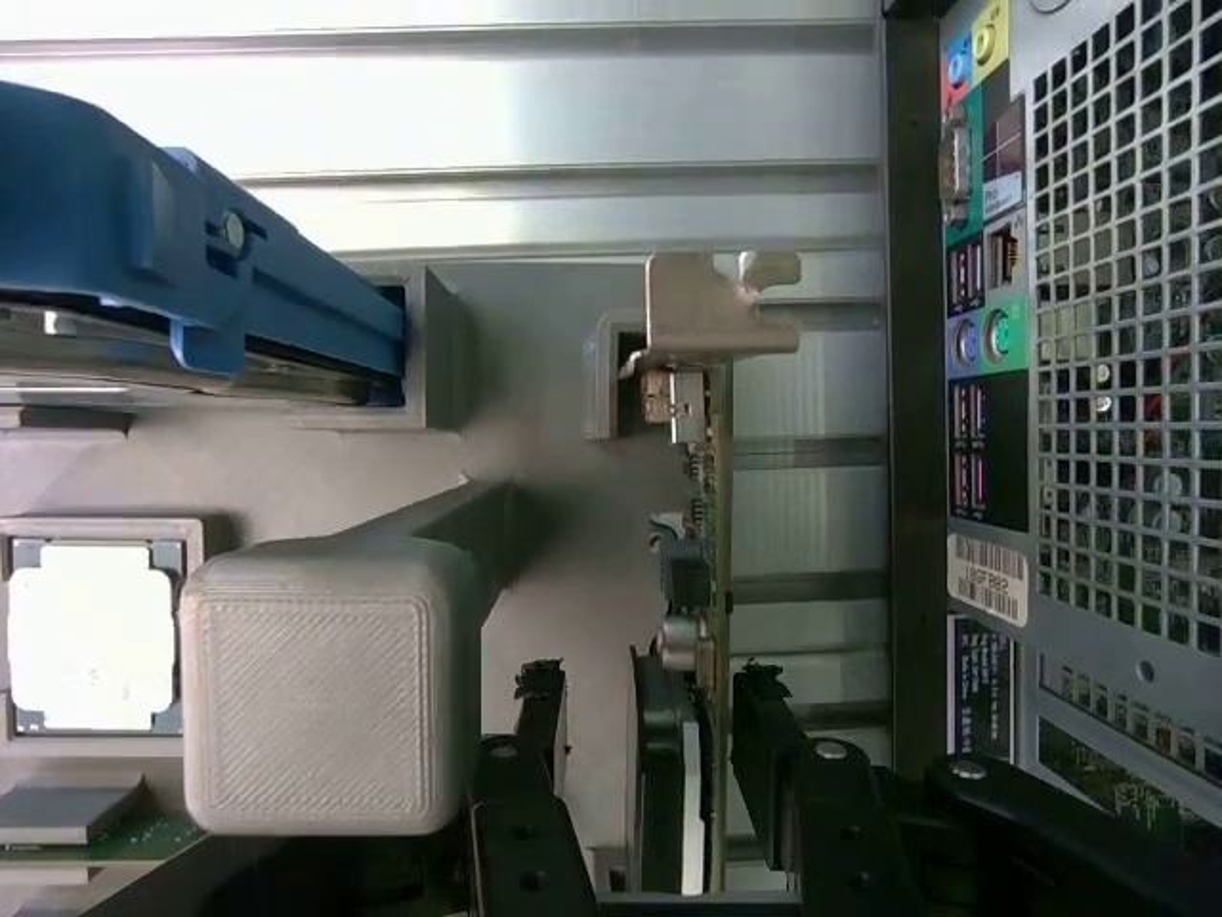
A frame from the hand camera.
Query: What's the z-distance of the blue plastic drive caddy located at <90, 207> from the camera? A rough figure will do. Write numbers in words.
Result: six centimetres
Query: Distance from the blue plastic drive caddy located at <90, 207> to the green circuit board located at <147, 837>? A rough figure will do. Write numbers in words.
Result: twenty centimetres
